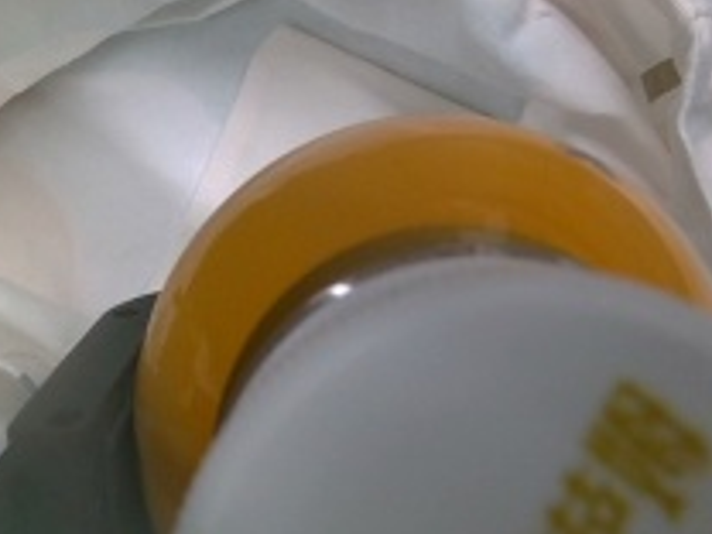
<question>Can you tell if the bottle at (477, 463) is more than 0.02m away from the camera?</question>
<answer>Yes.</answer>
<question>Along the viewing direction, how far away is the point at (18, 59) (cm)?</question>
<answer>Close to 24.5cm.</answer>
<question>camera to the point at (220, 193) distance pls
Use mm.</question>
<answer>Looks like 275mm.</answer>
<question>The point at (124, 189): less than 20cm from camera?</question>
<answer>No.</answer>
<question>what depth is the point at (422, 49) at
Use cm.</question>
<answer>21.8cm or so.</answer>
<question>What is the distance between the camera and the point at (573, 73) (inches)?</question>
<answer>7.6in or so.</answer>
